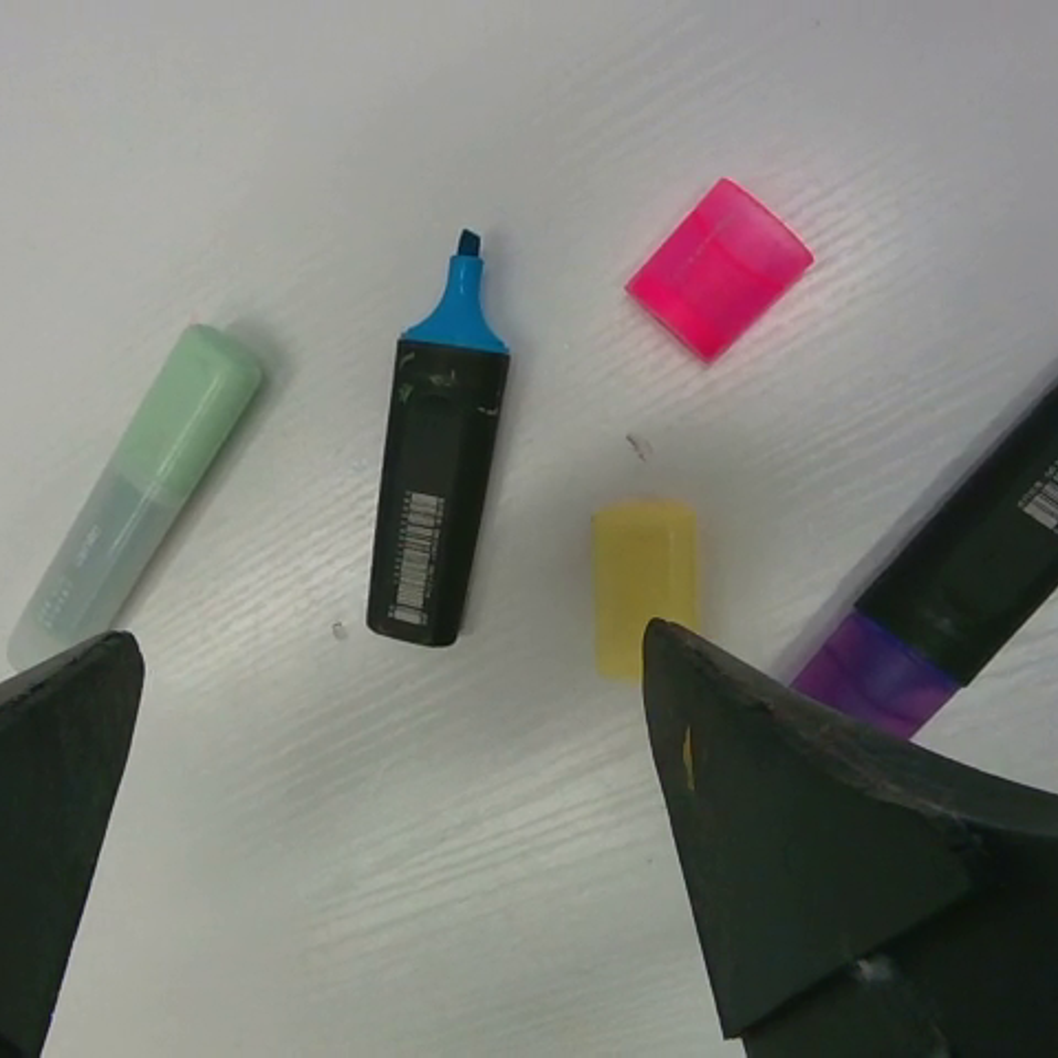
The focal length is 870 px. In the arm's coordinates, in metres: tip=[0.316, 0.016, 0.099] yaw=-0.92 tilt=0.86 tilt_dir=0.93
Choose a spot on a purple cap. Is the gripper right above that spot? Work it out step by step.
Purple cap: pixel (862, 673)
Going straight down, the gripper lands at: (491, 594)
Error right in the picture ~ 0.085 m
Error up in the picture ~ -0.013 m
Picture right, in the arm's axes = (cos(yaw), sin(yaw)) = (cos(-0.92), sin(-0.92)) = (0.606, -0.796)
Picture up, in the arm's axes = (-sin(yaw), cos(yaw)) = (0.796, 0.606)
Move = error right * picture right + error up * picture up = 0.085 * (0.606, -0.796) + (-0.013) * (0.796, 0.606) = (0.041, -0.076) m
Target = tip + move = (0.316, 0.016) + (0.041, -0.076) = (0.357, -0.060) m
Distance to move = sqrt(0.041**2 + (-0.076)**2) = 0.086 m
Lined up (within 0.02 m)? 0.086 >= 0.02, so no
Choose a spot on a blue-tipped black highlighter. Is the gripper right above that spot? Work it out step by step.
Blue-tipped black highlighter: pixel (450, 358)
Going straight down, the gripper lands at: (491, 594)
Error right in the picture ~ -0.004 m
Error up in the picture ~ 0.057 m
Picture right, in the arm's axes = (cos(yaw), sin(yaw)) = (cos(-0.92), sin(-0.92)) = (0.606, -0.796)
Picture up, in the arm's axes = (-sin(yaw), cos(yaw)) = (0.796, 0.606)
Move = error right * picture right + error up * picture up = -0.004 * (0.606, -0.796) + 0.057 * (0.796, 0.606) = (0.043, 0.038) m
Target = tip + move = (0.316, 0.016) + (0.043, 0.038) = (0.359, 0.054) m
Distance to move = sqrt(0.043**2 + 0.038**2) = 0.057 m
Lined up (within 0.02 m)? 0.057 >= 0.02, so no
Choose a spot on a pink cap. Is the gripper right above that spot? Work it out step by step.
Pink cap: pixel (730, 258)
Going straight down, the gripper lands at: (491, 594)
Error right in the picture ~ 0.058 m
Error up in the picture ~ 0.076 m
Picture right, in the arm's axes = (cos(yaw), sin(yaw)) = (cos(-0.92), sin(-0.92)) = (0.606, -0.796)
Picture up, in the arm's axes = (-sin(yaw), cos(yaw)) = (0.796, 0.606)
Move = error right * picture right + error up * picture up = 0.058 * (0.606, -0.796) + 0.076 * (0.796, 0.606) = (0.096, 0.000) m
Target = tip + move = (0.316, 0.016) + (0.096, 0.000) = (0.412, 0.016) m
Distance to move = sqrt(0.096**2 + 0.000**2) = 0.096 m
Lined up (within 0.02 m)? 0.096 >= 0.02, so no
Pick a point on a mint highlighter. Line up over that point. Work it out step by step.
Mint highlighter: pixel (197, 402)
Going straight down, the gripper lands at: (491, 594)
Error right in the picture ~ -0.071 m
Error up in the picture ~ 0.050 m
Picture right, in the arm's axes = (cos(yaw), sin(yaw)) = (cos(-0.92), sin(-0.92)) = (0.606, -0.796)
Picture up, in the arm's axes = (-sin(yaw), cos(yaw)) = (0.796, 0.606)
Move = error right * picture right + error up * picture up = -0.071 * (0.606, -0.796) + 0.050 * (0.796, 0.606) = (-0.003, 0.087) m
Target = tip + move = (0.316, 0.016) + (-0.003, 0.087) = (0.313, 0.103) m
Distance to move = sqrt((-0.003)**2 + 0.087**2) = 0.087 m
Lined up already (within 0.02 m)? 0.087 >= 0.02, so no
